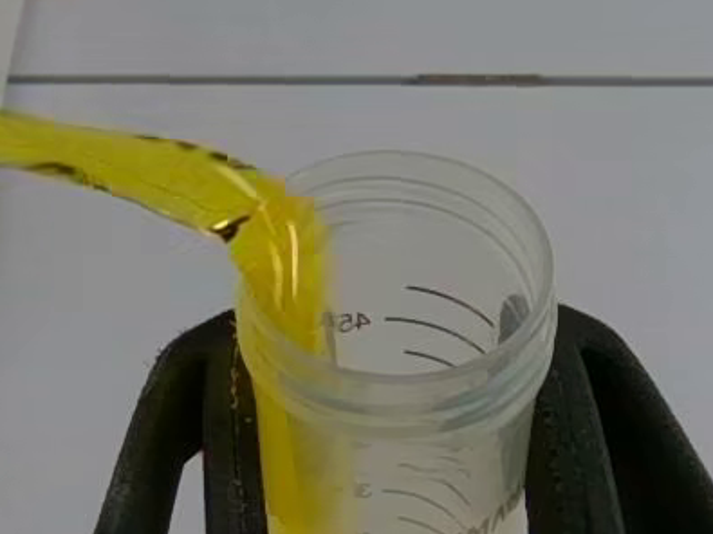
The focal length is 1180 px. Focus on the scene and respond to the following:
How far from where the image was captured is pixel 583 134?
420mm

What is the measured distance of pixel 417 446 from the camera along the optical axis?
0.361 ft

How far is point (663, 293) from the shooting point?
1.283 feet

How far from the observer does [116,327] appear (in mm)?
397

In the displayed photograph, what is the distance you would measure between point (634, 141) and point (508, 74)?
0.168 ft

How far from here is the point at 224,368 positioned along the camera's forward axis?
0.391 feet

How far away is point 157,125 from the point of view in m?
0.43

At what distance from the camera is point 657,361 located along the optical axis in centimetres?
38.0

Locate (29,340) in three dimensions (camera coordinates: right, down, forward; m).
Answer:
(-0.112, 0.025, 0.396)

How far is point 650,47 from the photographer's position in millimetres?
434

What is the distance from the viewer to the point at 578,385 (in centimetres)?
11.4

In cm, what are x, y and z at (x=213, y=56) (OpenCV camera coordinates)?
(-5.4, -7.7, 44.6)

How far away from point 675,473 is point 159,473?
47mm

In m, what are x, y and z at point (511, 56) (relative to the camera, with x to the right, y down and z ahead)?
(0.055, -0.074, 0.437)
